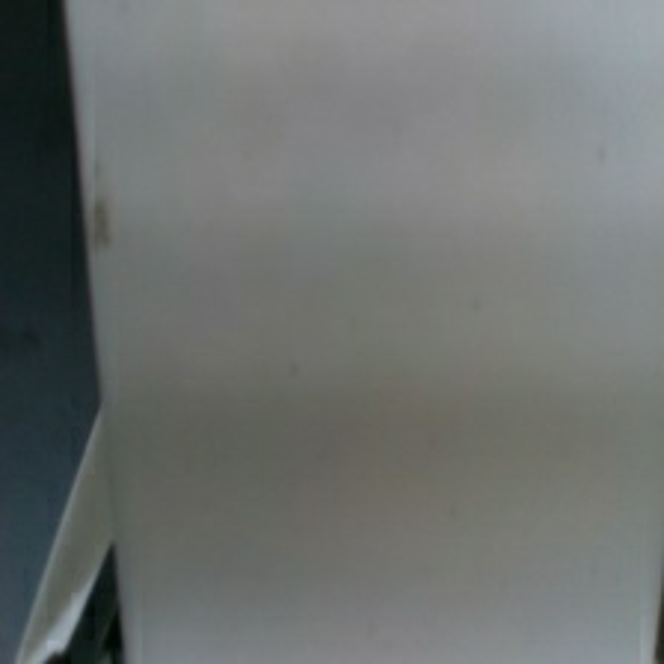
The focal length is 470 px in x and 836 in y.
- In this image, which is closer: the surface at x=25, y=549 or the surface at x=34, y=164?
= surface at x=34, y=164
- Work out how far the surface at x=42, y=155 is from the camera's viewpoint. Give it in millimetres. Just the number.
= 196
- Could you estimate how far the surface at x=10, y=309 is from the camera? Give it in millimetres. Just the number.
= 205
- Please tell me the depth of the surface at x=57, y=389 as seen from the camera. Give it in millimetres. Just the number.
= 215
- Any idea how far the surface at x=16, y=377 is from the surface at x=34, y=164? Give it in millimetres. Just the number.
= 56
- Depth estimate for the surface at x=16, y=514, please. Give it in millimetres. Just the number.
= 223
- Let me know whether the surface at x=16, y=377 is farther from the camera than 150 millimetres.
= Yes
